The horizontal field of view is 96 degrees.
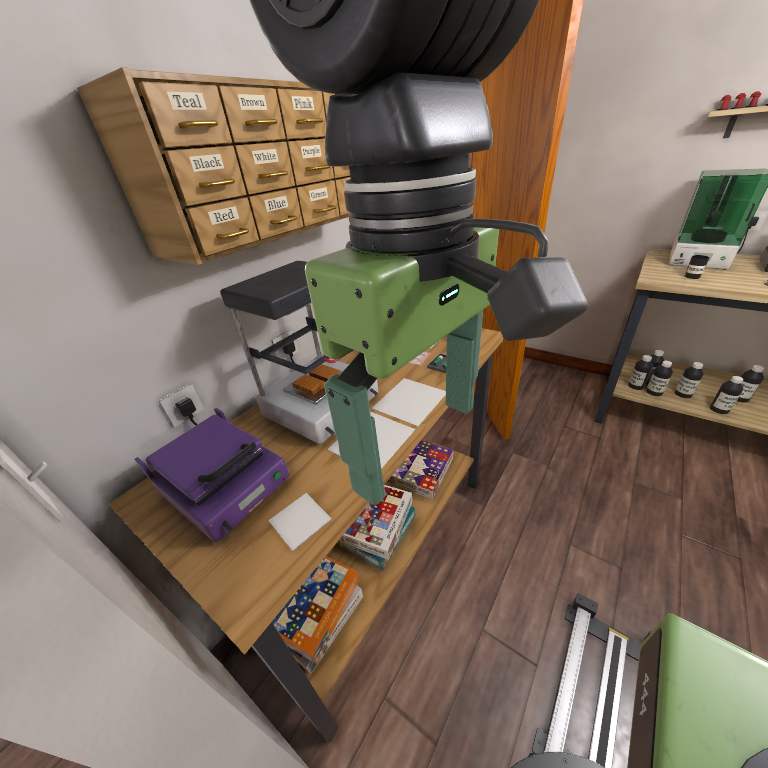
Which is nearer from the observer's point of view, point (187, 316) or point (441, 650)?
point (187, 316)

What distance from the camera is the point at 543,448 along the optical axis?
198.0cm

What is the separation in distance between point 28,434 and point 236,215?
0.581 m

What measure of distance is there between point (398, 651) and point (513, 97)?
7.166ft

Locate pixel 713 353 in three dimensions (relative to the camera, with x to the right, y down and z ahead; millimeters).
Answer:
(1976, -183, 2073)

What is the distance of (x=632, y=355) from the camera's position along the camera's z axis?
7.499 ft

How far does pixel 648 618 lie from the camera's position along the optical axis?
1268 mm

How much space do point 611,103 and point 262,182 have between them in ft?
6.781

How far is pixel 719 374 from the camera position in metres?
2.045

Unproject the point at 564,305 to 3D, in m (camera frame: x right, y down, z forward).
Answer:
(0.063, -0.027, 0.121)

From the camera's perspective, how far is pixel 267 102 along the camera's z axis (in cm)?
66.8

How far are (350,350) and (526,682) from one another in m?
1.478

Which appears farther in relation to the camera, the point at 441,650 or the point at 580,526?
the point at 580,526

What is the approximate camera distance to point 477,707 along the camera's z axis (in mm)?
1111

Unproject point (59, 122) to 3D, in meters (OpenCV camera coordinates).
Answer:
(-0.550, -0.443, 0.586)

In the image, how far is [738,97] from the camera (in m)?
1.472

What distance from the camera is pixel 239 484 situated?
72.3 cm

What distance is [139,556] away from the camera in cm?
91.2

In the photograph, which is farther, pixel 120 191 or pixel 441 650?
pixel 441 650

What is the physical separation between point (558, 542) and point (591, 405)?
1.078 m

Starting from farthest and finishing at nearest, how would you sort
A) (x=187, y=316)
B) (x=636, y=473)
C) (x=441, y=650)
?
(x=636, y=473)
(x=441, y=650)
(x=187, y=316)

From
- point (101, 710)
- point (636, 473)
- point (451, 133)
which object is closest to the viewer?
point (451, 133)

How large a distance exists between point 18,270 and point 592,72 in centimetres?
249.1
